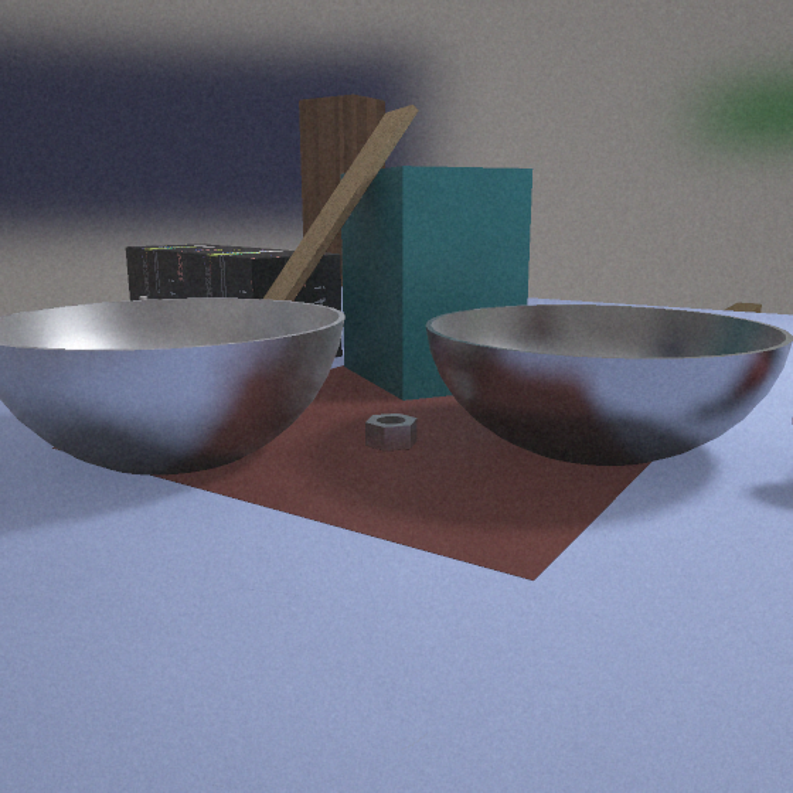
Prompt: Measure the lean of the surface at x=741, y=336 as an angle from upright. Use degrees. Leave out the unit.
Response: 10

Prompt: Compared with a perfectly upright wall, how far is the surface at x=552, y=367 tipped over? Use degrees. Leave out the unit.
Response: 10

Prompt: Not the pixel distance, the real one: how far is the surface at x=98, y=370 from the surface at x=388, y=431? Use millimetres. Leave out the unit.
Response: 155

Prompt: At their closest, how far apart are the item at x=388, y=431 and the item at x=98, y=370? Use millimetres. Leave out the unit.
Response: 31

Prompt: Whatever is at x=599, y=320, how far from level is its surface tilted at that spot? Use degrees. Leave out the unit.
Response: 79

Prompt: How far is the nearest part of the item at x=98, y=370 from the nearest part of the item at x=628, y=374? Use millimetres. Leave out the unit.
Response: 44

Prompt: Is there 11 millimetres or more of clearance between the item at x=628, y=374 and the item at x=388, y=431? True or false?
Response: True

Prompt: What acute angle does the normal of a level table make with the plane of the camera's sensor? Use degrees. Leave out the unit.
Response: 14

